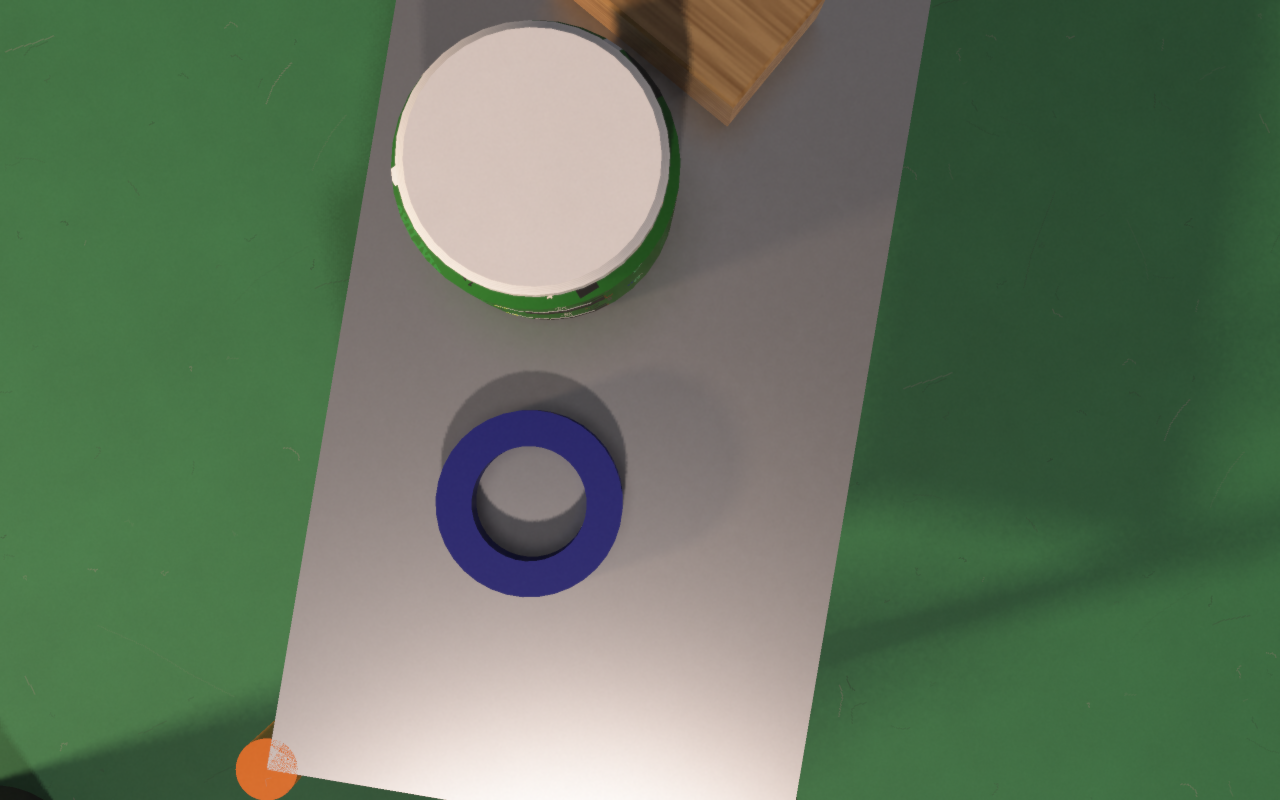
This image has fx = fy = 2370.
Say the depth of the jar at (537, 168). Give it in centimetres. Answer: About 56.5 cm
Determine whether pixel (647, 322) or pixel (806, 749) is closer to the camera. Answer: Pixel (647, 322)
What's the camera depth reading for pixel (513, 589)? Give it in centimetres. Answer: About 65.9 cm
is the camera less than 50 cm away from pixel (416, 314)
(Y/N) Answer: N
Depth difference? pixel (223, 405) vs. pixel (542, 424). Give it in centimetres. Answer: About 44.4 cm
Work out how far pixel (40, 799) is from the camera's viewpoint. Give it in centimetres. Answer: About 110.2 cm
